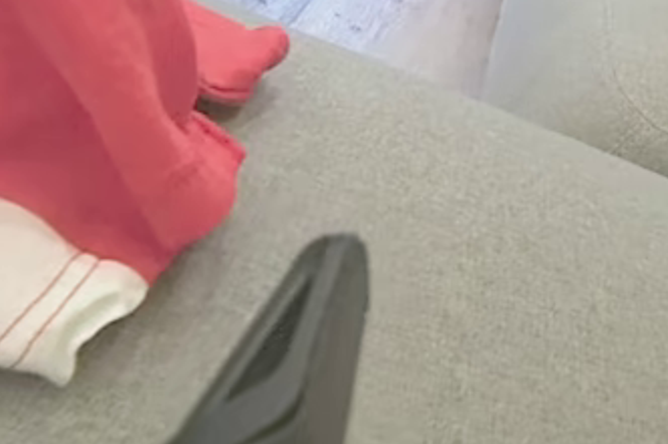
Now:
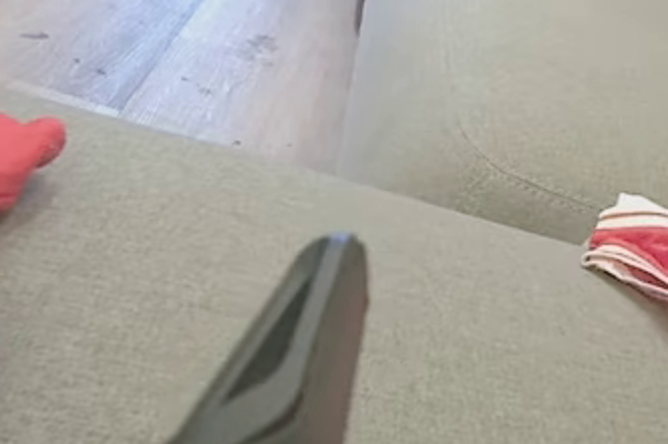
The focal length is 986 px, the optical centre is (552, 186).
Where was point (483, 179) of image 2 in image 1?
[637, 133]
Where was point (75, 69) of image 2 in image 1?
out of view
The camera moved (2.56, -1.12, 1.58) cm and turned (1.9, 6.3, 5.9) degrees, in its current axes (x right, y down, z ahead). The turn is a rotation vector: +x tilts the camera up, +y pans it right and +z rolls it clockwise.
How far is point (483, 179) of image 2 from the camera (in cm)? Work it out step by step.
Match in image 1: (637, 133)
Lens distortion: small
Corrected for the turn = (637, 133) rotated by (-1.9, -6.3, -5.9) degrees = (524, 163)
Parallax in x = 524 - 483 = 41 px
Pixels from centre = 524 - 552 = -28 px
Depth = (focal length * move right - pixels from centre * move ahead) / parallax = (986 * 2.56 - (-28) * 1.58) / 41 = (2524.16 - (-44.24)) / 41 = 2568.4 / 41 = 62.6 cm
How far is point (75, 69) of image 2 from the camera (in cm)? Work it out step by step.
Match in image 1: out of view, so can't triangulate
Depth by eye ≈ 125.0 cm
